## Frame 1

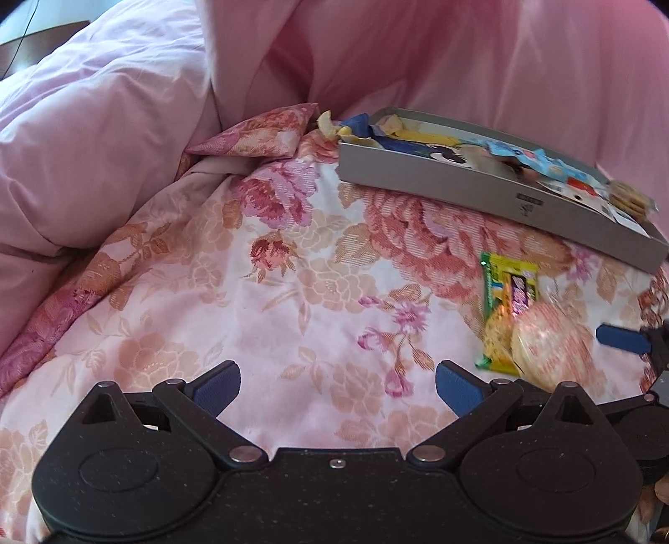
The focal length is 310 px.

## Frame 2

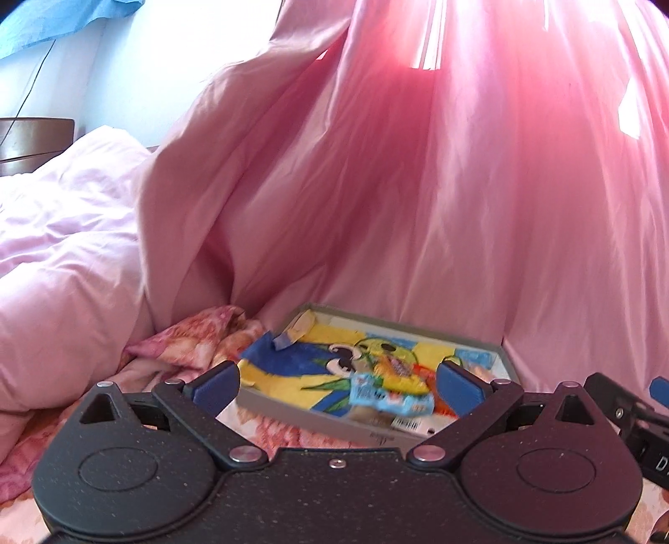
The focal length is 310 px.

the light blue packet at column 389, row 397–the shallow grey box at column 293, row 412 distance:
0.099m
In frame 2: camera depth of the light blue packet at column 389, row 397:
0.299m
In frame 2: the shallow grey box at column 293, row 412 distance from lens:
0.301m
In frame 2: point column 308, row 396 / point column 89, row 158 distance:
0.628m
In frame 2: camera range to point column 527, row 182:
0.448m
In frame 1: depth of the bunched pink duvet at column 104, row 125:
0.199m
